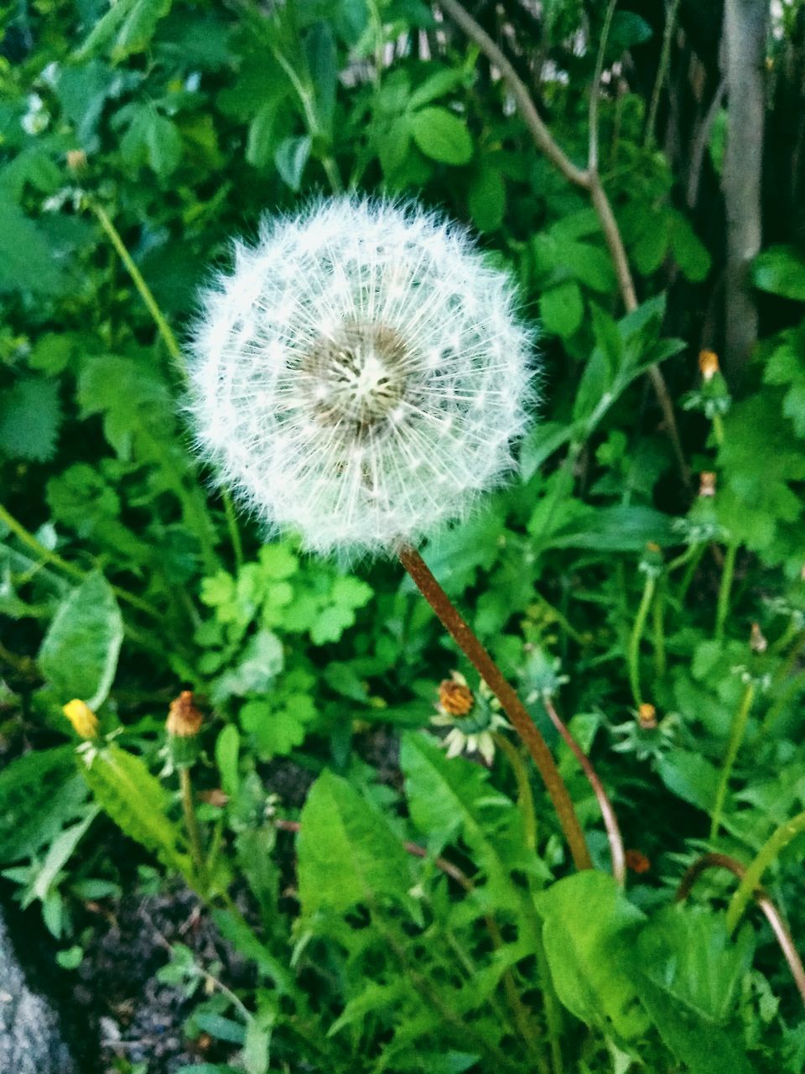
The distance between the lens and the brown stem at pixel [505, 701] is 15.0 centimeters.
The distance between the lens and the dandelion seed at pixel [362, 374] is 14.0 centimeters.
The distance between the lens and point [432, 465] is 14.5 centimeters.
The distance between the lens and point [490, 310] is 15.4 centimeters.
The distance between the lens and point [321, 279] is 15.3 centimeters.
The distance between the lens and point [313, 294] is 15.2 centimeters.
